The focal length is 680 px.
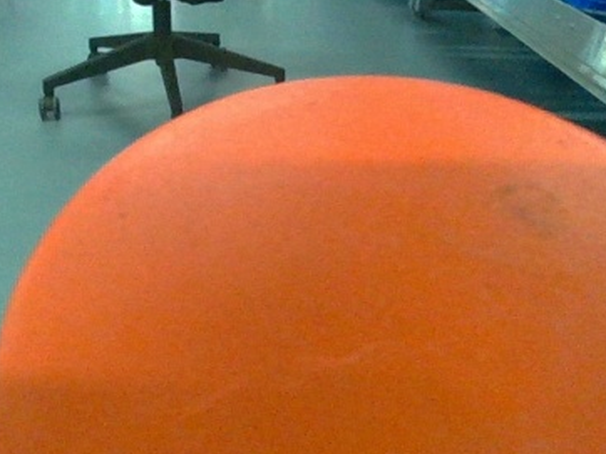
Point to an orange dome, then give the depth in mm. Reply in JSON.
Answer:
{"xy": [375, 364], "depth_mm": 67}

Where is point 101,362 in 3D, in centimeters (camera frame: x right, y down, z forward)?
(-2.1, 1.4, 6.7)

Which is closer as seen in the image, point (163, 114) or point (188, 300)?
point (188, 300)

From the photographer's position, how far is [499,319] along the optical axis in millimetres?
71

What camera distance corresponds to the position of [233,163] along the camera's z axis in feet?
0.278

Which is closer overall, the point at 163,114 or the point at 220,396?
the point at 220,396

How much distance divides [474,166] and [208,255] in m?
0.035

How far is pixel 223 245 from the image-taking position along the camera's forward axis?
76 millimetres

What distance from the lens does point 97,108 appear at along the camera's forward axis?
173.3cm

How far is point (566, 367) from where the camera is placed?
0.069 meters

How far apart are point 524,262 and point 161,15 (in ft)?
5.795

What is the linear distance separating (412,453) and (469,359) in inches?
0.45

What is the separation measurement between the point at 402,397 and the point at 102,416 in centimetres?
2.9

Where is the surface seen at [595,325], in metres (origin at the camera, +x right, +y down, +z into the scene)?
(0.030, 0.010, 0.072)

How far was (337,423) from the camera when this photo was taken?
6.4cm

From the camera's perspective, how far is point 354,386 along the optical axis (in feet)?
0.218

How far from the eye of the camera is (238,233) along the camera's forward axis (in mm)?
77
